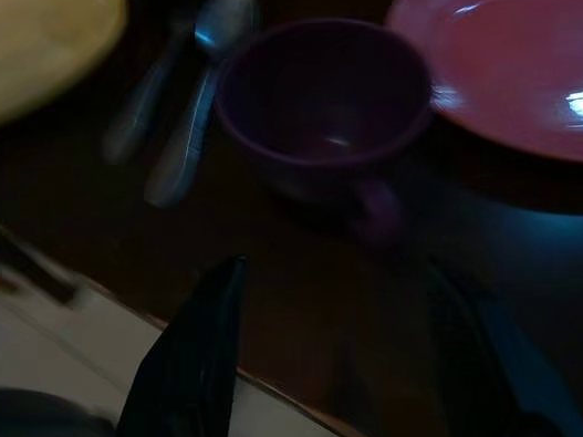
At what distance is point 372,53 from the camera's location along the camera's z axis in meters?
0.220

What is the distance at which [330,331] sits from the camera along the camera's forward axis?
0.613 feet

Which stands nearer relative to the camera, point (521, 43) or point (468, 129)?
point (468, 129)

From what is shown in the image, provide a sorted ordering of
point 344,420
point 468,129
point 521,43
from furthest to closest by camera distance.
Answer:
point 521,43, point 468,129, point 344,420

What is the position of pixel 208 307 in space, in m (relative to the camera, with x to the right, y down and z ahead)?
(-0.016, 0.017, 0.084)

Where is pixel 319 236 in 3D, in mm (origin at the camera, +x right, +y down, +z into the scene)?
(13, 8, 215)

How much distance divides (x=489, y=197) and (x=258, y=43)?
0.138m

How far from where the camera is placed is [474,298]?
8.5cm

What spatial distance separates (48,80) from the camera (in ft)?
0.940

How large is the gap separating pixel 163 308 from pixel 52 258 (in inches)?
2.61

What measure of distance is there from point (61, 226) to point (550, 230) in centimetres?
24.5

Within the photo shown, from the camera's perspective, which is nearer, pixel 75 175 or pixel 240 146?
pixel 240 146

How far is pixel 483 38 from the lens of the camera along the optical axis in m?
0.292

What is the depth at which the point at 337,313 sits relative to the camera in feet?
0.627

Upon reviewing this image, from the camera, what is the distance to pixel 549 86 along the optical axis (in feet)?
0.852

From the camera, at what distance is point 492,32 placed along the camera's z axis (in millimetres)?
295

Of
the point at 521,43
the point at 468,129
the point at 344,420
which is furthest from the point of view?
the point at 521,43

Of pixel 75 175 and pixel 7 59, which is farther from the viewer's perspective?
pixel 7 59

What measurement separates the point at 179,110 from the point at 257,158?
0.388 feet

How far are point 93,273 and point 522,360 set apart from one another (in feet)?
0.639

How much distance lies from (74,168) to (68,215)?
35mm

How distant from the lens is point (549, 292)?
19.6cm

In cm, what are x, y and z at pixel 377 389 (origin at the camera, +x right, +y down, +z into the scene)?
(3.3, 6.5, 17.2)
